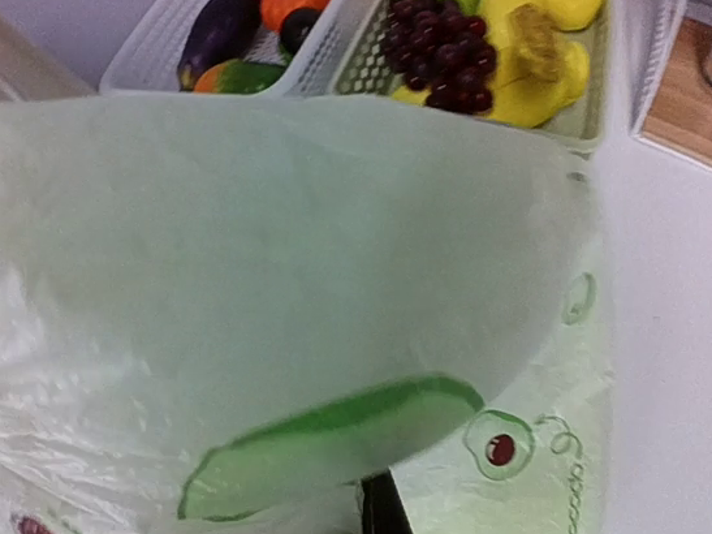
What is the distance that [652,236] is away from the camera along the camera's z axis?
300 mm

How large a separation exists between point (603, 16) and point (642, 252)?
0.723ft

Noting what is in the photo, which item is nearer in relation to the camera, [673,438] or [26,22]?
[673,438]

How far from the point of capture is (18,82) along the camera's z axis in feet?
0.966

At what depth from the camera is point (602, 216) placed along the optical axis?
0.318 meters

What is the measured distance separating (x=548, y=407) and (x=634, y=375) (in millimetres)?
69

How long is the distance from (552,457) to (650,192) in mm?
225

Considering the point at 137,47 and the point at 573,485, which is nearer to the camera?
the point at 573,485

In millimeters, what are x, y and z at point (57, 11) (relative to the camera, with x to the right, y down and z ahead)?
(-429, -363, 470)

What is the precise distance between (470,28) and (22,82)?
0.385m

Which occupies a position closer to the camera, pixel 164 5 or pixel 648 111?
pixel 648 111

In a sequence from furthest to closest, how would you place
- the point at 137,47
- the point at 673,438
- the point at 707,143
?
the point at 137,47
the point at 707,143
the point at 673,438

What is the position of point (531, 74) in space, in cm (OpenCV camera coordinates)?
(13.6, -14.9, 30.7)

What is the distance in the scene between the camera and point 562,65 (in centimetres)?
25.1

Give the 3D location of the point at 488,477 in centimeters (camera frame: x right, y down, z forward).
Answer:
(9.0, 14.4, 27.4)

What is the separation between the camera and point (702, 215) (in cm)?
29.2

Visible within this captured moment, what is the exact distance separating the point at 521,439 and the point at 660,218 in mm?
207

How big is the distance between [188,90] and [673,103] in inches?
19.62

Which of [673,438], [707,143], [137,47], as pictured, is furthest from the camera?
[137,47]

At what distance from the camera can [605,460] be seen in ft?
0.854

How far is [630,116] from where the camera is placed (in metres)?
0.338

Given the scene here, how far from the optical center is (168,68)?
0.466 meters

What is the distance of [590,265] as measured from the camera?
1.010 ft
